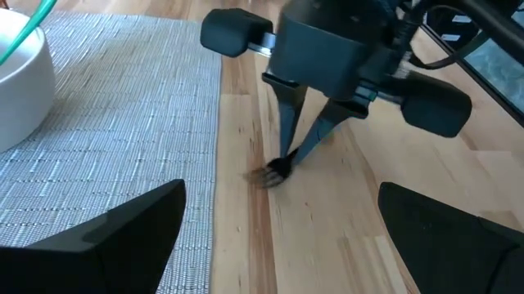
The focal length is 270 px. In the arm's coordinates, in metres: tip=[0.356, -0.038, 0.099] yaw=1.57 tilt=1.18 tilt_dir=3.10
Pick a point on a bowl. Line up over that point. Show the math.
Bowl: pixel (26, 70)
Spot straight below the gripper: (265, 283)
Gap right in the picture ≈ -0.172 m
Gap up in the picture ≈ 0.100 m
Picture right, in the arm's axes = (cos(yaw), sin(yaw)) = (cos(1.57), sin(1.57)) = (0.001, 1.000)
Picture up, in the arm's axes = (-sin(yaw), cos(yaw)) = (-1.000, 0.001)
Move = gap right × picture right + gap up × picture up = -0.172 × (0.001, 1.000) + 0.100 × (-1.000, 0.001) = (-0.100, -0.172) m
Goal = tip + move = (0.356, -0.038) + (-0.100, -0.172) = (0.256, -0.210) m
Distance to move = √((-0.100)² + (-0.172)²) = 0.199 m
Lined up before moving (within 0.02 m)? 0.199 ≥ 0.02, so no
